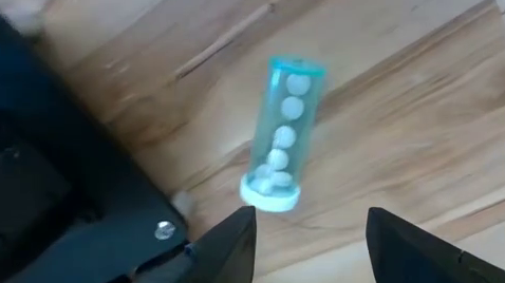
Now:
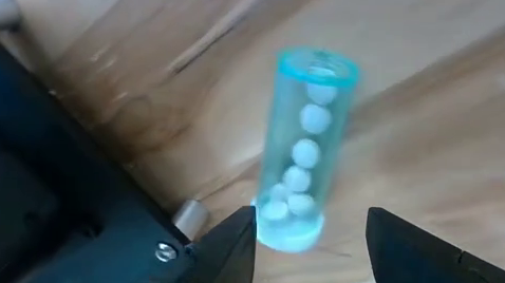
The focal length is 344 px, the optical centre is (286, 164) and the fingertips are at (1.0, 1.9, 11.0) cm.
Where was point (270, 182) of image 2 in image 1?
[257, 163]
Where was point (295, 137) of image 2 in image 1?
[277, 125]
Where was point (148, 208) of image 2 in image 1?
[150, 192]
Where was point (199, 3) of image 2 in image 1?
[207, 22]
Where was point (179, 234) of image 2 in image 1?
[177, 213]
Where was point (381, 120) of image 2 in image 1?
[337, 110]
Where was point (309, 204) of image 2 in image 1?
[287, 179]
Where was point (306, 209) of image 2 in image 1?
[285, 183]
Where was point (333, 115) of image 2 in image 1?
[306, 104]
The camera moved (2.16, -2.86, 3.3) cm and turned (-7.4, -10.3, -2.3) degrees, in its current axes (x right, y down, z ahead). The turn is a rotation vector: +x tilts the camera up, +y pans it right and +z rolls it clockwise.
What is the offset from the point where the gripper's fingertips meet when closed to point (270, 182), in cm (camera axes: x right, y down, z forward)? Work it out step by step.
In image 1: (257, 163)
Lens distortion: small
With the camera's turn undone = (257, 163) rotated by (7.4, 10.3, 2.3) degrees = (320, 118)
Parallax in y = 118 - 182 = -64 px
Pixels from centre = 118 - 164 = -46 px
Depth = (focal length * move down - pixels from centre * move ahead) / parallax = (344 * (-2.86) - (-46) * 3.3) / (-64) = (-983.84 - (-151.8)) / (-64) = -832.04 / (-64) = 13.0 cm
Right of the camera = (x - centre x) * depth / focal length = (270 - 286) * 13.0 / 344 = -0.6 cm
Down from the camera = (y - centre y) * depth / focal length = (182 - 164) * 13.0 / 344 = 0.7 cm
From the fingertips = (right, down, depth) - fingertips = (-0.6, 0.7, 13.0) - (1.0, 1.9, 11.0) = (-1.6, -1.2, 2.0) cm
Would the fingertips close on that exact spot? no
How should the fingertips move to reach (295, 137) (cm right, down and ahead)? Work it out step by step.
In image 1: (277, 125)
Lens distortion: small
With the camera's turn undone = (277, 125) rotated by (7.4, 10.3, 2.3) degrees = (342, 79)
Parallax in y = 79 - 137 = -58 px
Pixels from centre = 79 - 164 = -85 px
Depth = (focal length * move down - pixels from centre * move ahead) / parallax = (344 * (-2.86) - (-85) * 3.3) / (-58) = (-983.84 - (-280.5)) / (-58) = -703.34 / (-58) = 12.1 cm
Right of the camera = (x - centre x) * depth / focal length = (295 - 286) * 12.1 / 344 = 0.3 cm
Down from the camera = (y - centre y) * depth / focal length = (137 - 164) * 12.1 / 344 = -0.9 cm
From the fingertips = (right, down, depth) - fingertips = (0.3, -0.9, 12.1) - (1.0, 1.9, 11.0) = (-0.7, -2.8, 1.1) cm
Would the fingertips close on that exact spot? no
